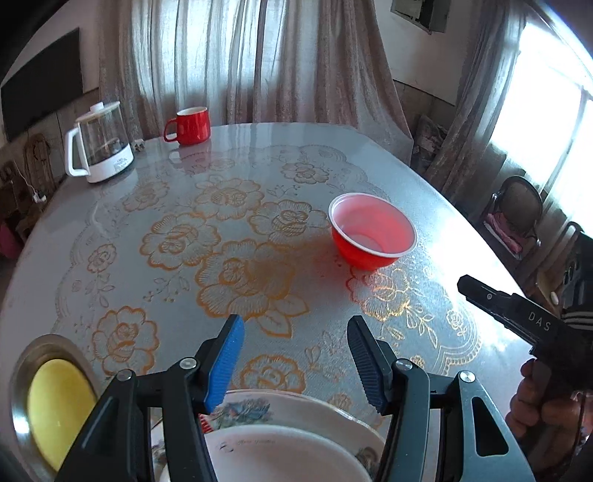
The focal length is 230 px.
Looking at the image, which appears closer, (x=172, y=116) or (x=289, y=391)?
(x=289, y=391)

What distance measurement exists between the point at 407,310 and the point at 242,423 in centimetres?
21.2

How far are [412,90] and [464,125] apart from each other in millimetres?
672

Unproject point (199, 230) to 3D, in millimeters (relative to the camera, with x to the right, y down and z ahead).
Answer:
(-126, -39, 286)

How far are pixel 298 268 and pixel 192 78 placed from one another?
159.4 cm

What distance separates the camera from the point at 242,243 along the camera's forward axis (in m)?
0.279

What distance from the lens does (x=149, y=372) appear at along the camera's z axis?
163 mm

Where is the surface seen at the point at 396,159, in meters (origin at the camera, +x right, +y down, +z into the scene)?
(0.277, -0.273, 0.535)

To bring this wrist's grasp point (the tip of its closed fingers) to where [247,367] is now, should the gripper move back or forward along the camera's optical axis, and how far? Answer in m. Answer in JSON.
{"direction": "forward", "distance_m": 0.055}

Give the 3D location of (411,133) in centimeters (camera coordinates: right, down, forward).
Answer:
(130.8, -141.1, 201.3)

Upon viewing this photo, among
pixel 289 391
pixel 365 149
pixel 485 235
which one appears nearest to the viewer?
pixel 289 391

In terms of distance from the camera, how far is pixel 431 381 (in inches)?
2.61

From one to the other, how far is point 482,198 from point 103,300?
2.474m

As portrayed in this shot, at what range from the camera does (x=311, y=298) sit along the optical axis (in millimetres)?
240

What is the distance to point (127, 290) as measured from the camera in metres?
0.213

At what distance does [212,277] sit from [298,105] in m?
1.561

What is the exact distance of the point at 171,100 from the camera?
3.619ft

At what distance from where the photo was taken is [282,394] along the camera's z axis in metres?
0.138

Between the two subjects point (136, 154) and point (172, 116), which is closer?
point (136, 154)

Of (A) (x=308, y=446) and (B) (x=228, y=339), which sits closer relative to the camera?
(B) (x=228, y=339)

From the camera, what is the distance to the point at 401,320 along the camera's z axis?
0.232 meters

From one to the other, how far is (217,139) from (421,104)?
8.133 ft

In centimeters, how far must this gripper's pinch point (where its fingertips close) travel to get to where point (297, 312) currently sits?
9.9

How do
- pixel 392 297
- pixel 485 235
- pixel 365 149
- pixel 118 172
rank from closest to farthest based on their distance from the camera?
1. pixel 392 297
2. pixel 118 172
3. pixel 365 149
4. pixel 485 235

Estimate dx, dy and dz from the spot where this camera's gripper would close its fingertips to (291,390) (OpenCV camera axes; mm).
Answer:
(-3, 79, 46)

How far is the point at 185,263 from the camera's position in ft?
0.818

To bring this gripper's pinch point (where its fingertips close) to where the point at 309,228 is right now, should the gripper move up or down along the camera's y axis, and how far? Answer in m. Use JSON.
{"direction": "up", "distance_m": 0.078}
